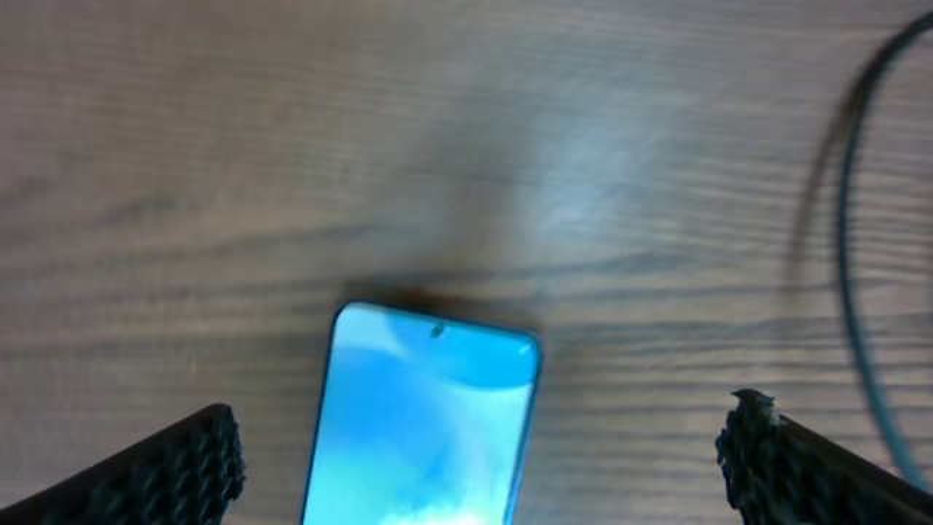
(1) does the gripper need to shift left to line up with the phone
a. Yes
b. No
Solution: a. Yes
